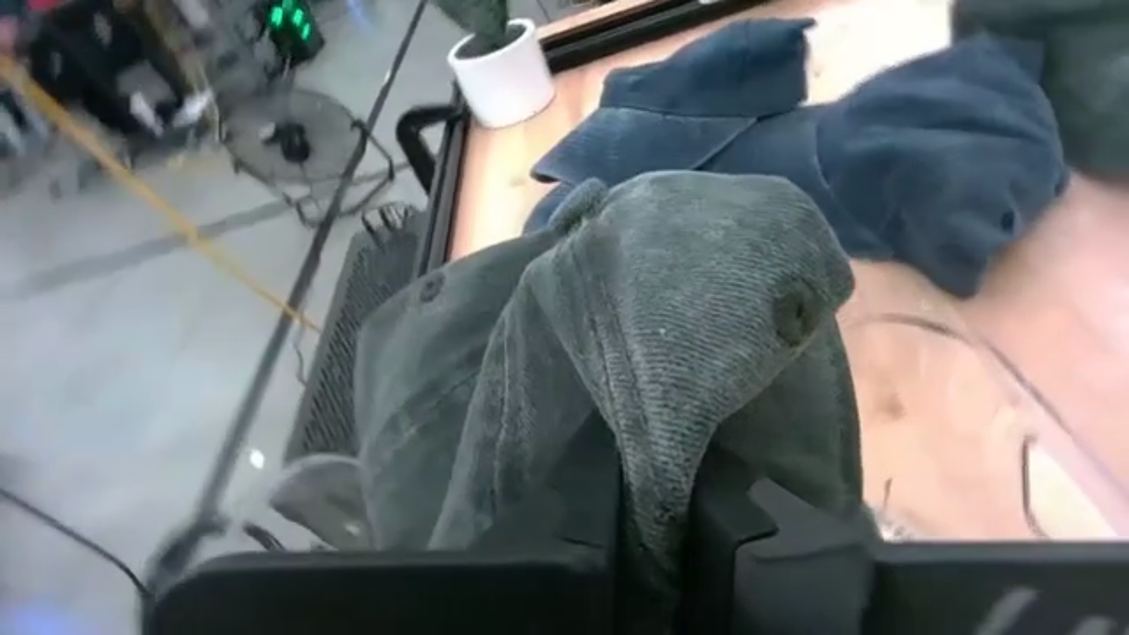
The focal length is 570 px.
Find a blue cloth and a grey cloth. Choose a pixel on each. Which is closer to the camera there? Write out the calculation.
Blue cloth: pixel (923, 159), depth ≈ 28.6 cm
Grey cloth: pixel (644, 314), depth ≈ 9.0 cm
Comparison: 9.0 < 28.6
Answer: grey cloth
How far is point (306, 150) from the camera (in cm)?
246.7
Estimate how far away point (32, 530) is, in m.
1.703
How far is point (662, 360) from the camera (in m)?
0.086
